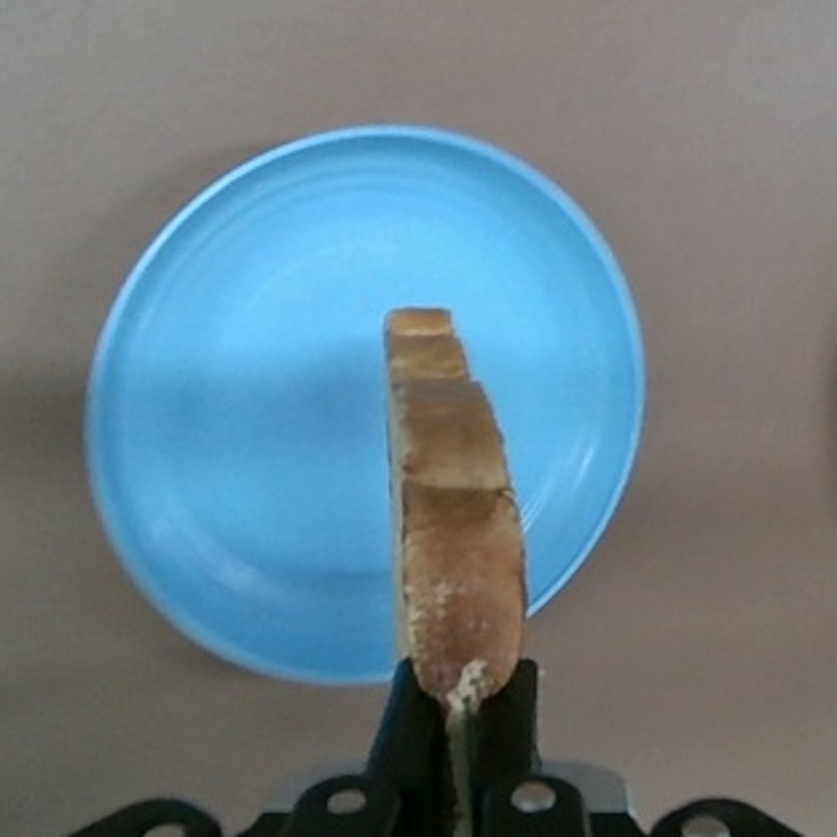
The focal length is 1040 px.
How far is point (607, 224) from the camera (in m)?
0.42
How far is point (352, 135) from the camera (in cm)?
35.1
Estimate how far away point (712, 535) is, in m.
0.46
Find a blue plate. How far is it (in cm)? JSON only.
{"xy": [237, 425], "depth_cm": 36.2}
